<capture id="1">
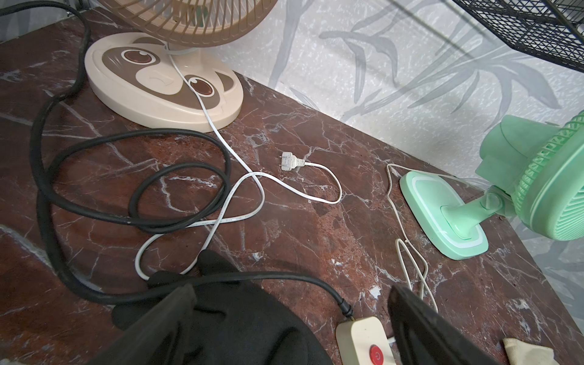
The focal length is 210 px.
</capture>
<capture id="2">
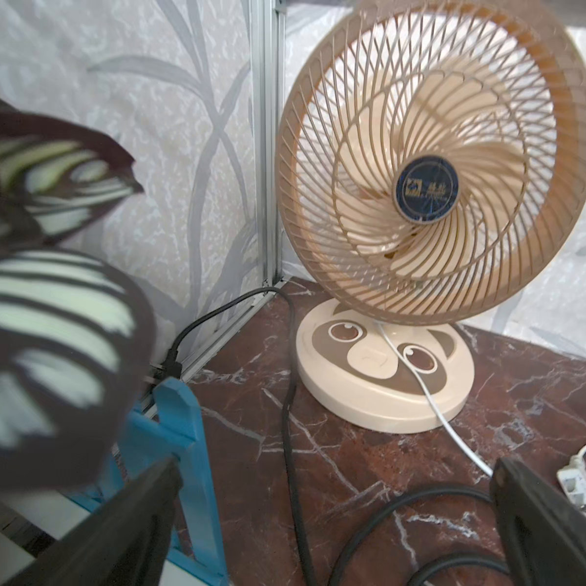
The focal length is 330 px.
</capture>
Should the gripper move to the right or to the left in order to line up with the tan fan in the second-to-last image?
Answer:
Left.
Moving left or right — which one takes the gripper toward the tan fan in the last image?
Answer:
Right.
